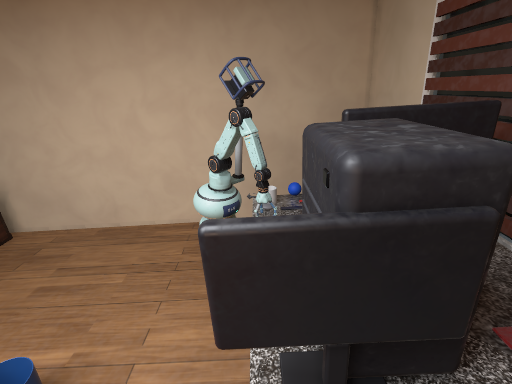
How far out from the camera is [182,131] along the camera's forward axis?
2.995 metres

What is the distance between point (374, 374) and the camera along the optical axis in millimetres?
718

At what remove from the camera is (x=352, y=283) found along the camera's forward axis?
569 mm

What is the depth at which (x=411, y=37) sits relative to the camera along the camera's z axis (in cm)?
205.5

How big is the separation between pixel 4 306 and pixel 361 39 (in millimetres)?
3986

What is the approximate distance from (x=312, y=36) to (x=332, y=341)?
2801 millimetres

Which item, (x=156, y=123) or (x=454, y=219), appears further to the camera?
(x=156, y=123)

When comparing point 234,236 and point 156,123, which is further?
point 156,123

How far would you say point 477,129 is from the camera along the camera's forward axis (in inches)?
43.94

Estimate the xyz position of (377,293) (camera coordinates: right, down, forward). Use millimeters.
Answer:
(261, 218, 580)

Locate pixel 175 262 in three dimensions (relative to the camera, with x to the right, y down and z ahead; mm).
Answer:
(-786, 688, 2630)

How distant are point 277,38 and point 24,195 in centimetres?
344.9

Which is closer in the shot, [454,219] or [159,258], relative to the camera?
[454,219]

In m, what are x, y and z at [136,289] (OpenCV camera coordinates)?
(-1.020, 0.832, 2.300)

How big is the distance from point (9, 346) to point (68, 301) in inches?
16.90

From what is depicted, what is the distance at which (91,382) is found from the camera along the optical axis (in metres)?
1.574

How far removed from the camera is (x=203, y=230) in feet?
1.734

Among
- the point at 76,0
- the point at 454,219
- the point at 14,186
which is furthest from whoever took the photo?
the point at 14,186

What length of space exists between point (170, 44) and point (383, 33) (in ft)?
6.686

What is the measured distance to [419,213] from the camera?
1.730ft

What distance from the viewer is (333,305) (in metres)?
0.591

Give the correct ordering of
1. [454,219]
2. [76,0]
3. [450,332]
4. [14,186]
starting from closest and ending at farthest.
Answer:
[454,219]
[450,332]
[76,0]
[14,186]

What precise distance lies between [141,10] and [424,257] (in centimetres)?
311.2
